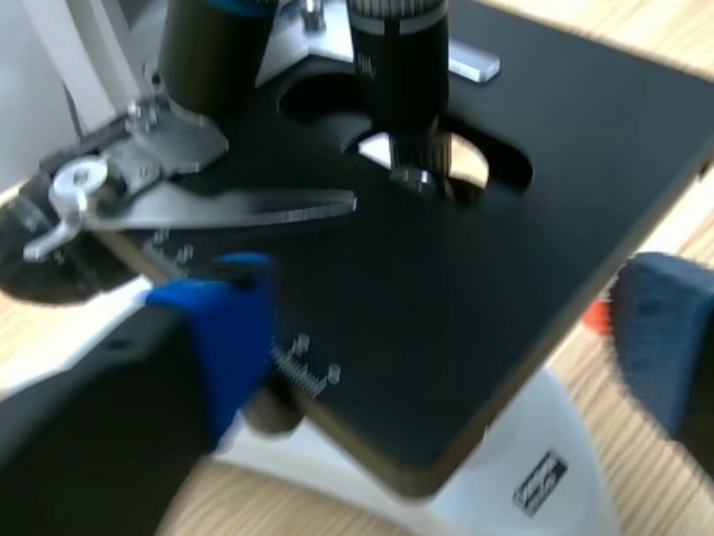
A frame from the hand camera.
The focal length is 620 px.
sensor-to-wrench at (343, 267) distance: not in the image
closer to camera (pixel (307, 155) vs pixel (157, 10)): pixel (307, 155)
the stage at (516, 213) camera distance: 5.5 inches
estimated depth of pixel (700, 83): 6.4 inches
